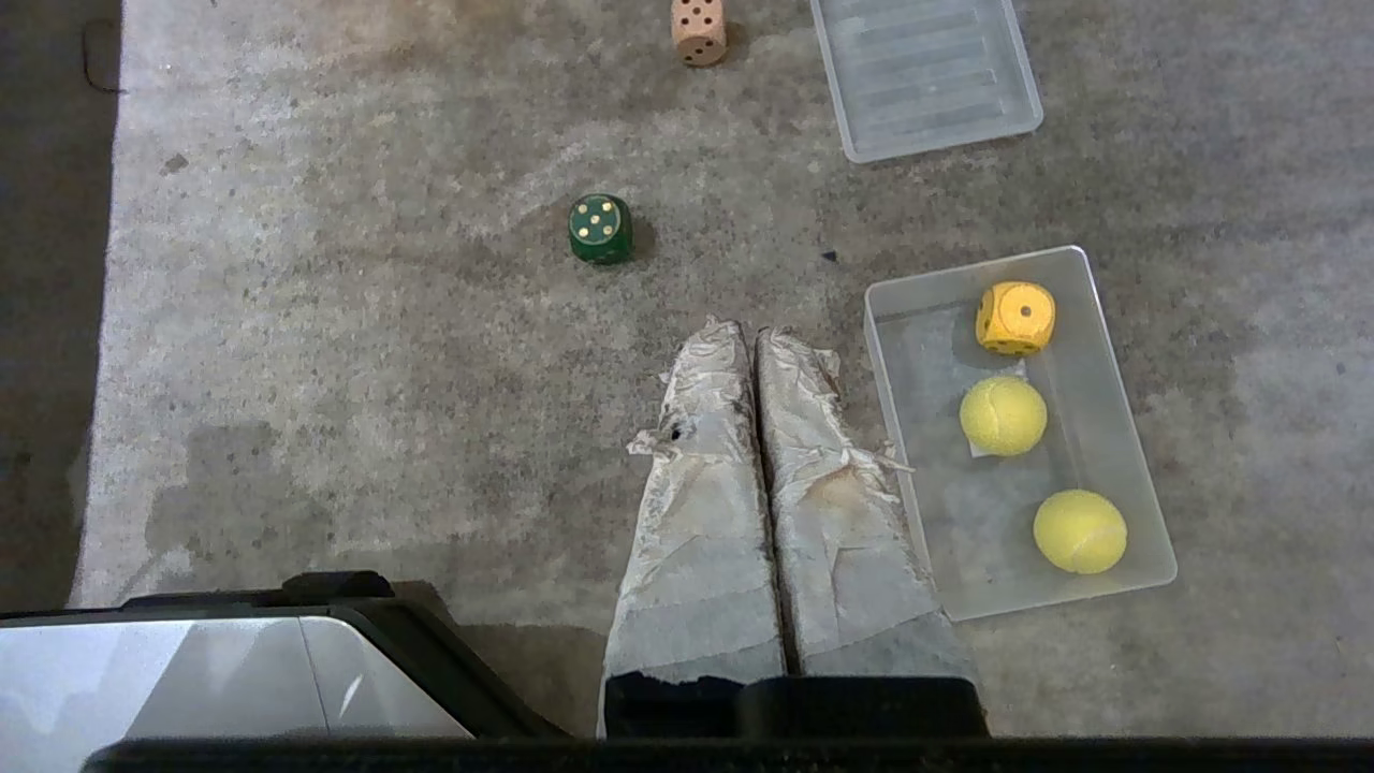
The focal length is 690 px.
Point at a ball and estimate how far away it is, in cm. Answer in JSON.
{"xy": [1080, 524], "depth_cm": 52.8}
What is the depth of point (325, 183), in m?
0.698
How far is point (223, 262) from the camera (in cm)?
69.3
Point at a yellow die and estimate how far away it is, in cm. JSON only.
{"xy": [1013, 323], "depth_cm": 56.3}
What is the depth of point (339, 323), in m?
0.672
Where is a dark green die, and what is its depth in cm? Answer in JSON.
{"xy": [598, 218], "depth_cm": 61.1}
